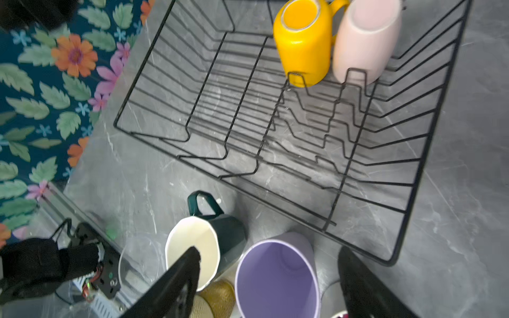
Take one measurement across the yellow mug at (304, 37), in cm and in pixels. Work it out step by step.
Physical span: about 8.5 cm
Edge pixels: (273, 27), (331, 46)
Span in pixels = sqrt((331 - 273)^2 + (46 - 27)^2) = 61 px
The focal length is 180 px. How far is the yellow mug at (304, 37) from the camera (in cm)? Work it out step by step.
Distance = focal length * physical span / span in pixels = 180 * 8.5 / 61 = 25.1 cm
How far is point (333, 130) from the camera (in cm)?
31.6
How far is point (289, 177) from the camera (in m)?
0.323
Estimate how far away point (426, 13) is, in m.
0.311
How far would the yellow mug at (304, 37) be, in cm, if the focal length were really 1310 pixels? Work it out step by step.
Distance = focal length * physical span / span in pixels = 1310 * 8.5 / 61 = 182.5 cm
